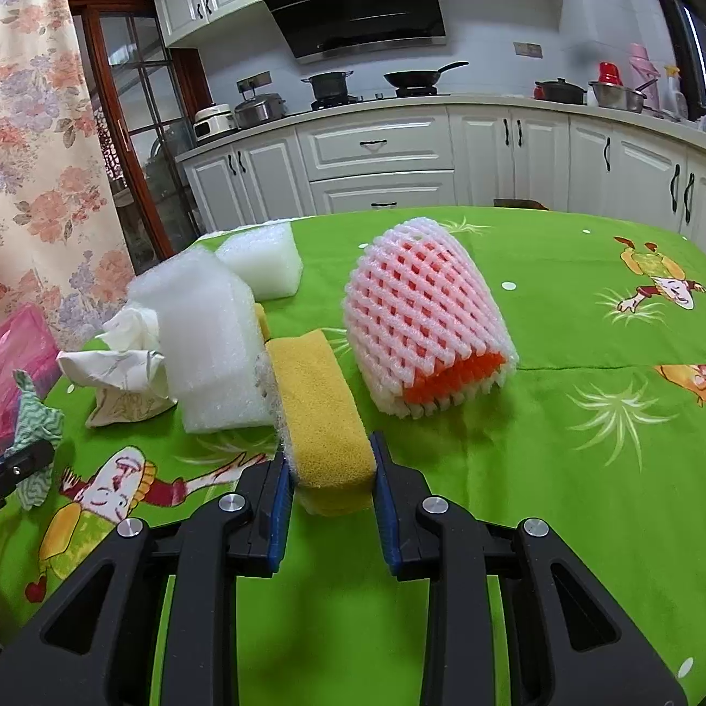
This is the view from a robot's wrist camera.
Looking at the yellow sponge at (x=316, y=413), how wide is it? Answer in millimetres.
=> 23
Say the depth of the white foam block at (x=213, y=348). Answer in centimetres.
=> 16.1
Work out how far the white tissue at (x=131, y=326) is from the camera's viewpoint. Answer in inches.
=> 8.7
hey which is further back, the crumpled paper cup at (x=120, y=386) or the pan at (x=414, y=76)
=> pan
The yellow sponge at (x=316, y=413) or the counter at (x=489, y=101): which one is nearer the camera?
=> yellow sponge
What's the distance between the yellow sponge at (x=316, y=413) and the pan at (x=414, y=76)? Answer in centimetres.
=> 182.8
